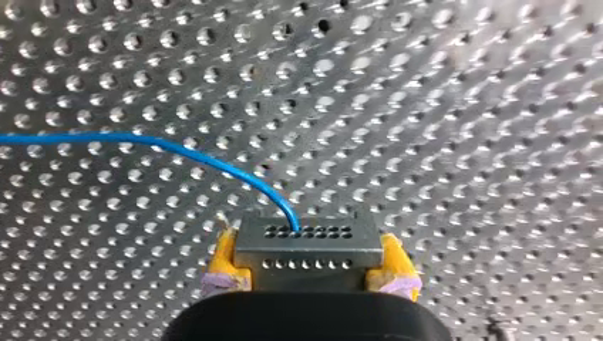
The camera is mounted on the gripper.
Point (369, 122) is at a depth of 242 mm.
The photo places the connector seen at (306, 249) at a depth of 116 mm.
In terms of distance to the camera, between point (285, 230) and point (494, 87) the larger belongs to point (494, 87).
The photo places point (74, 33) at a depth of 228 mm.
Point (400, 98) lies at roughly 234 mm from the camera.
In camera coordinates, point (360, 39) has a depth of 220 mm.
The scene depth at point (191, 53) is 229 mm.
